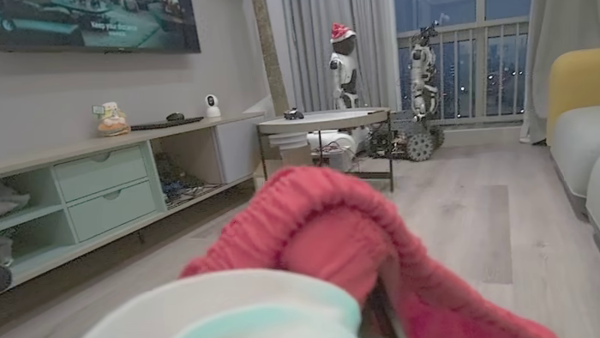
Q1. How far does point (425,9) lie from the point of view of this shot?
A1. 3.86 meters

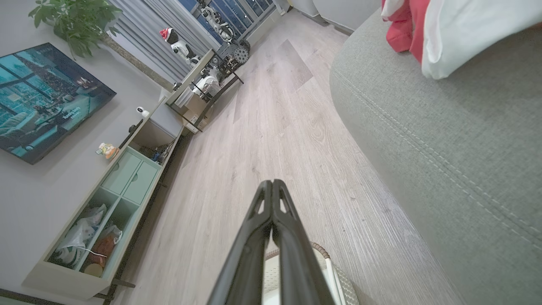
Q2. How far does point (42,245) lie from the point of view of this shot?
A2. 1.29 meters

